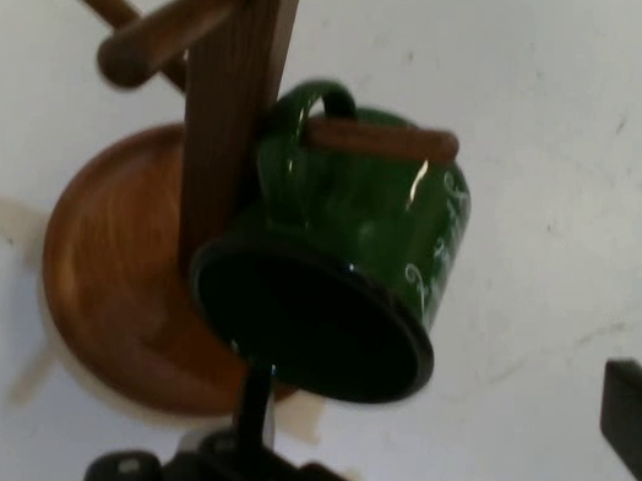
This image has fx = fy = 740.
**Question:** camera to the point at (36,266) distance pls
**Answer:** 349 millimetres

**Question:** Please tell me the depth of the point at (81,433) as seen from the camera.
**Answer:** 320 millimetres

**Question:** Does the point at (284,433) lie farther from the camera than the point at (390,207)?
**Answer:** yes

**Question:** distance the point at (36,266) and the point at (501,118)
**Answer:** 269 millimetres

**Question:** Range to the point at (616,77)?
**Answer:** 467 millimetres

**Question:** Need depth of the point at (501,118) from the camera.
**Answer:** 439 millimetres

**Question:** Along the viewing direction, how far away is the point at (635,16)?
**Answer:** 494 millimetres

